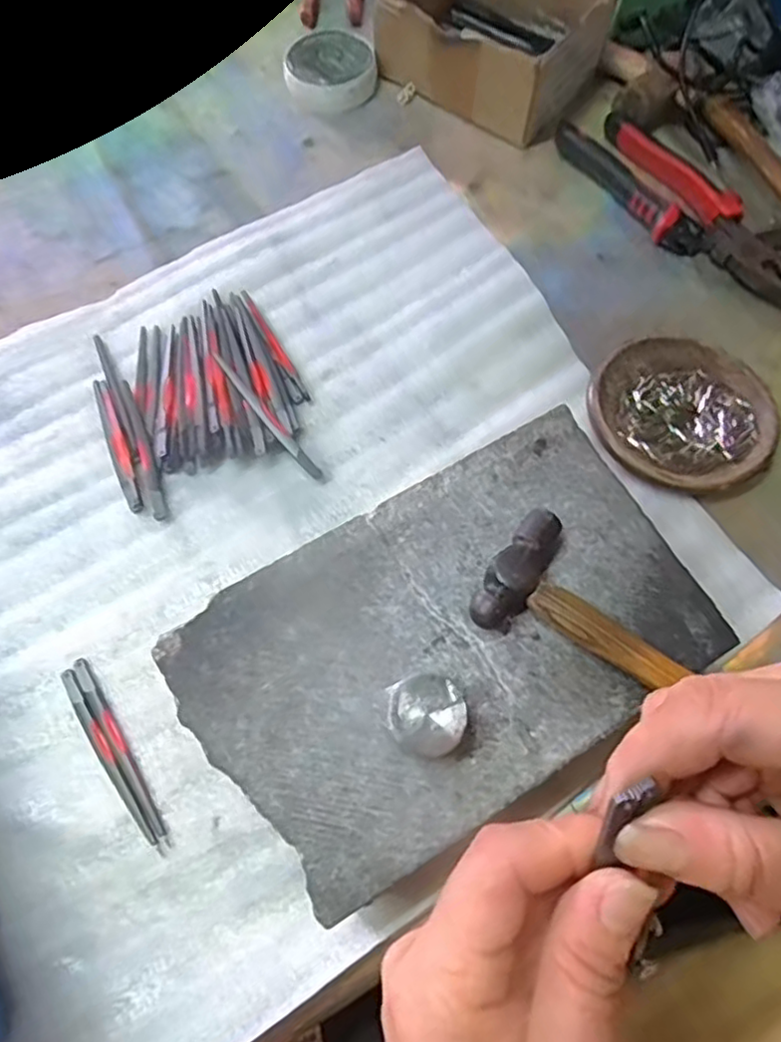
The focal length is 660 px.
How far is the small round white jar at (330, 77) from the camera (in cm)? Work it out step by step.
Edge pixels: (282, 71), (377, 71)
True size across the line of sight ≈ 8.0 cm
Size in the image = 377 − 282 = 95 px
Depth = focal length × true size / size in the image = 660 × 8.0 / 95 = 55.6 cm
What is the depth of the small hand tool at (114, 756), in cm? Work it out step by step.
Edge pixels: (73, 664), (162, 853)
True size across the line of sight ≈ 10.8 cm
Size in the image = √((162 − 73)² + (853 − 664)²) = 209 px
Depth = focal length × true size / size in the image = 660 × 10.8 / 209 = 34.1 cm
